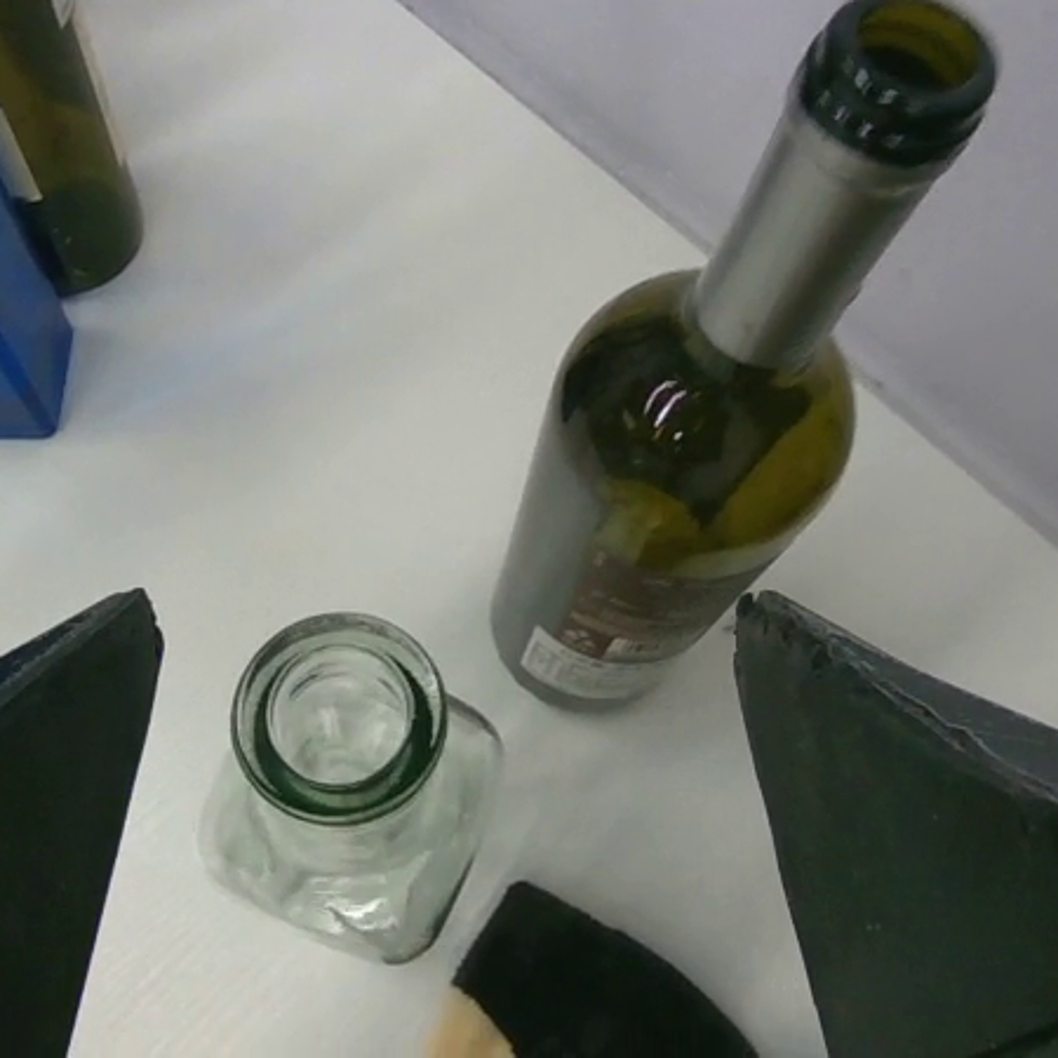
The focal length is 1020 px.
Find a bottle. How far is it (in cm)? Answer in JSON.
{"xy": [697, 424], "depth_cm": 22.4}
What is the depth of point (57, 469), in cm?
42.9
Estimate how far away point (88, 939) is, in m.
0.12
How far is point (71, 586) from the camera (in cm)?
40.9
